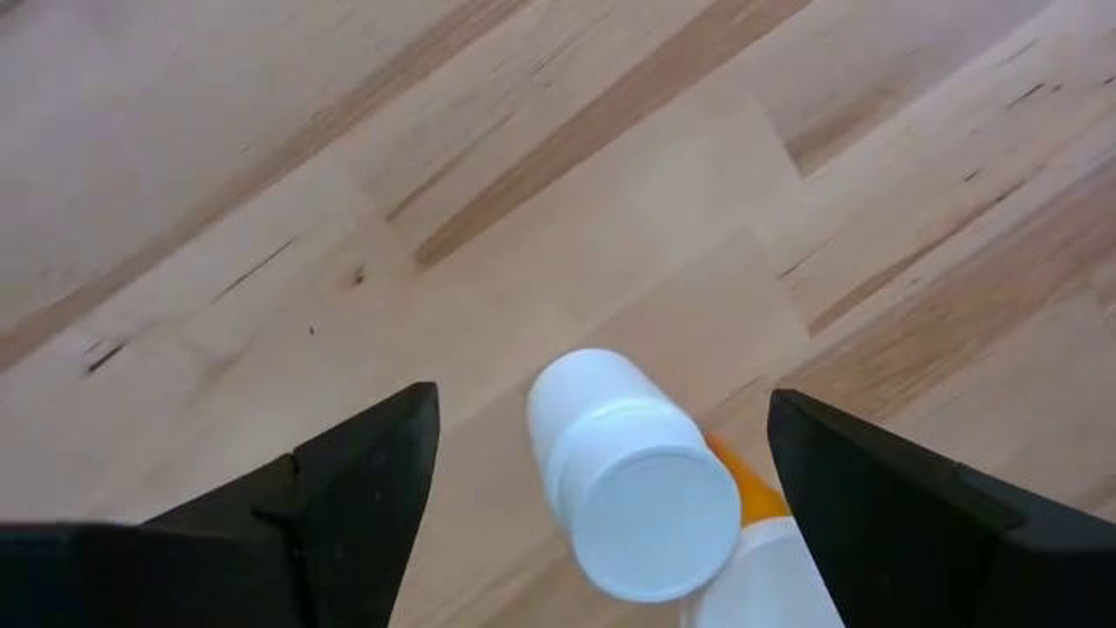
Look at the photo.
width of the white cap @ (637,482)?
That'd be about 35 millimetres.
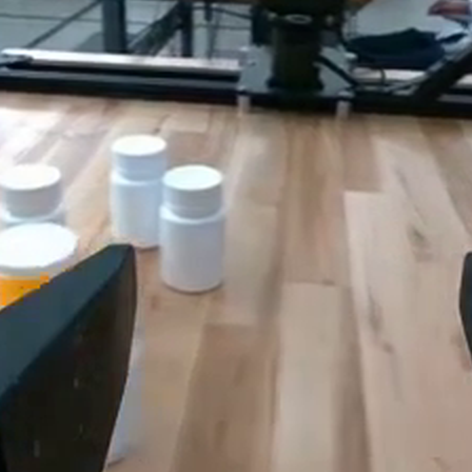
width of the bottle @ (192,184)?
That'd be about 38 millimetres.
